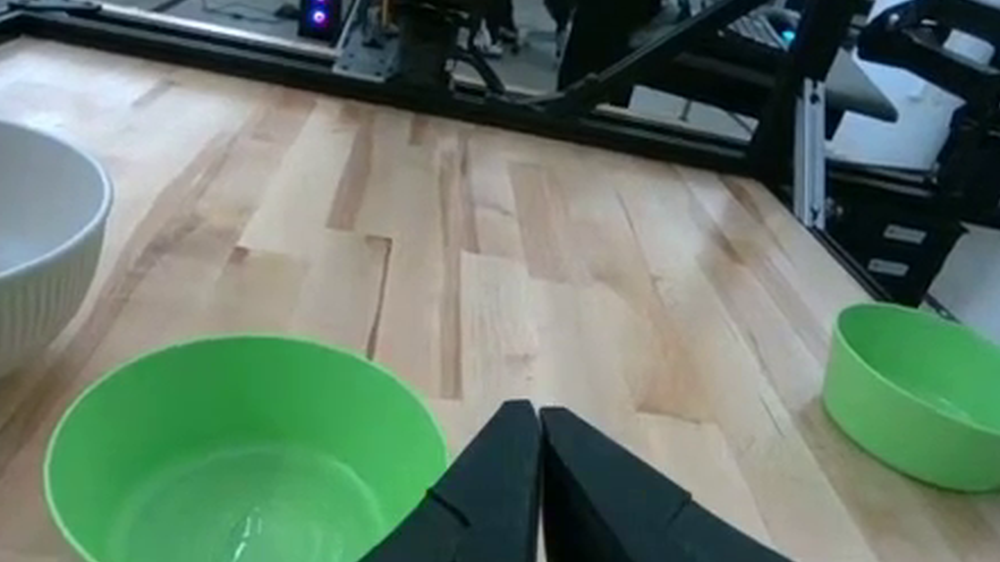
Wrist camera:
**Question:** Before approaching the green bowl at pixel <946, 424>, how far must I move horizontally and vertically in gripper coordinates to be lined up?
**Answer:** Right by 20.5 centimetres / down by 10.8 centimetres

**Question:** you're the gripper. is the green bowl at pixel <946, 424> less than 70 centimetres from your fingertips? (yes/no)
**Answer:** Yes

